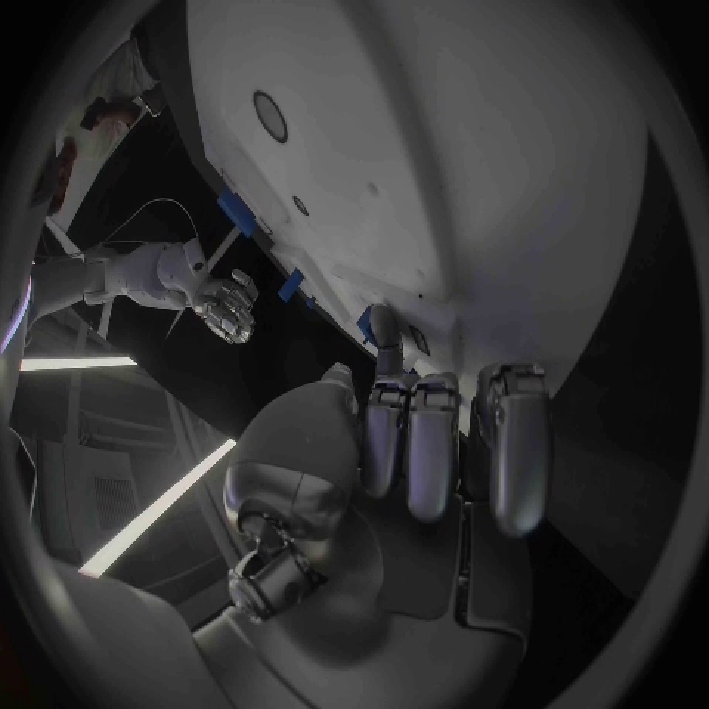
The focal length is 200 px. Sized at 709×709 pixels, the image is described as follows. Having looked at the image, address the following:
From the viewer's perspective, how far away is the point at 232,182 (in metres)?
0.123

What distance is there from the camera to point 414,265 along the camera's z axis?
0.072m

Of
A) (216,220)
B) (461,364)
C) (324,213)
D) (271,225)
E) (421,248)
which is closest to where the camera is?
(421,248)

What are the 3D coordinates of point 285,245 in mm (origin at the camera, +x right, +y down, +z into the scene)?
(-103, -126, 259)

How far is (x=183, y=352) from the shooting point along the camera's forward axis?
3.488 ft

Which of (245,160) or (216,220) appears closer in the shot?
(245,160)

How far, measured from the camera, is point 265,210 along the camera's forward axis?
0.146 metres

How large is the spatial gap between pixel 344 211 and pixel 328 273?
0.133 m

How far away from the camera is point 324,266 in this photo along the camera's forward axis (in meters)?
0.202

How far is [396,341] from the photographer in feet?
0.411

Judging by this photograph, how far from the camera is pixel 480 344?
89 mm

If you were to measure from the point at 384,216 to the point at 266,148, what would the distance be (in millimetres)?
77

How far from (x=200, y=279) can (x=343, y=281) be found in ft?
0.991

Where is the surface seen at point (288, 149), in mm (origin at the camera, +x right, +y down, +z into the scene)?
(-31, -74, 69)

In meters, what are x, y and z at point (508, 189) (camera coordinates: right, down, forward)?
(0.036, -0.032, 0.033)

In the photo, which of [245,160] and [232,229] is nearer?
[245,160]

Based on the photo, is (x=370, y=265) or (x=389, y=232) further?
(x=370, y=265)

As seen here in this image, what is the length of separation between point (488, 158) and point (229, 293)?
35.4cm

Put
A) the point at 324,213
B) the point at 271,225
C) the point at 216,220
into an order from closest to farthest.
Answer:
the point at 324,213, the point at 271,225, the point at 216,220

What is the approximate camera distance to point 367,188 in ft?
0.192

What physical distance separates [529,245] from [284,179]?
0.391ft

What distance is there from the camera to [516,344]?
67mm

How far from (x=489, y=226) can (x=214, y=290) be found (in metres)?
0.371
